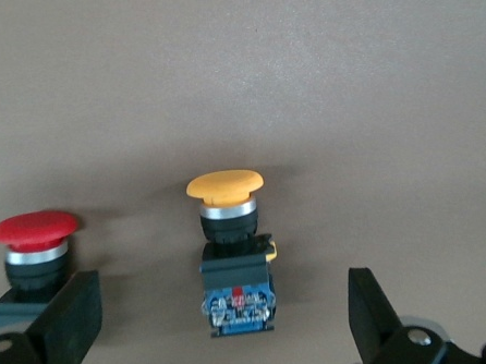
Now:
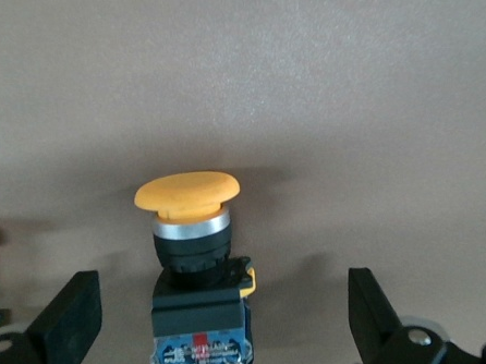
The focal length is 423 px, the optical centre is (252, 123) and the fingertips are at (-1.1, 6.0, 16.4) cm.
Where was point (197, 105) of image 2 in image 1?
[228, 119]
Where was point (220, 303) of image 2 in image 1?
[251, 265]
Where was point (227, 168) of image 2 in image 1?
[252, 166]
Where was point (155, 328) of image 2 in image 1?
[204, 284]
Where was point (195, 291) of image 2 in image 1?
[232, 256]
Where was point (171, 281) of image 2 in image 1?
[214, 250]
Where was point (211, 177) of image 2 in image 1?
[242, 173]
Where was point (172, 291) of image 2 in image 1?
[215, 257]
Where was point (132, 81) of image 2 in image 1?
[178, 102]
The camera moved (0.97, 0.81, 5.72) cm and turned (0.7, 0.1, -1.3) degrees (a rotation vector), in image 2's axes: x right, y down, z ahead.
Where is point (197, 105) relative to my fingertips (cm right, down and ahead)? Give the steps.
Same point in image 1: (228, 119)
Lens distortion: small
Corrected for the turn = (228, 119) rotated by (-0.7, -0.1, 1.3) degrees = (227, 124)
Parallax in x = 227 − 197 = 30 px
Pixels from centre = 227 − 252 = -25 px
Depth = (focal length × move right − pixels from centre × move ahead) ÷ parallax = (423 × 0.97 − (-25) × 5.72) ÷ 30 = (410.31 − (-143)) ÷ 30 = 553.31 ÷ 30 = 18.4 cm
Right of the camera = (x − centre x) × depth ÷ focal length = (197 − 252) × 18.4 ÷ 423 = -2.4 cm
Down from the camera = (y − centre y) × depth ÷ focal length = (105 − 123) × 18.4 ÷ 423 = -0.8 cm
Offset = (right, down, depth) − fingertips = (-2.4, -0.8, 18.4) − (-1.1, 6.0, 16.4) = (-1.3, -6.8, 2.0) cm
Between the fingers? no
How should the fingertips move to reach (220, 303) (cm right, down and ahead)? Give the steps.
Same point in image 1: (251, 265)
Lens distortion: small
Corrected for the turn = (251, 265) rotated by (-0.7, -0.1, 1.3) degrees = (247, 271)
Parallax in y = 271 − 303 = -32 px
Pixels from centre = 271 − 123 = 148 px
Depth = (focal length × move down − pixels from centre × move ahead) ÷ parallax = (423 × 0.81 − 148 × 5.72) ÷ (-32) = (342.63 − 846.56) ÷ (-32) = -503.93 ÷ (-32) = 15.7 cm
Right of the camera = (x − centre x) × depth ÷ focal length = (220 − 252) × 15.7 ÷ 423 = -1.2 cm
Down from the camera = (y − centre y) × depth ÷ focal length = (303 − 123) × 15.7 ÷ 423 = 6.7 cm
Offset = (right, down, depth) − fingertips = (-1.2, 6.7, 15.7) − (-1.1, 6.0, 16.4) = (-0.1, 0.7, -0.7) cm
Between the fingers? yes
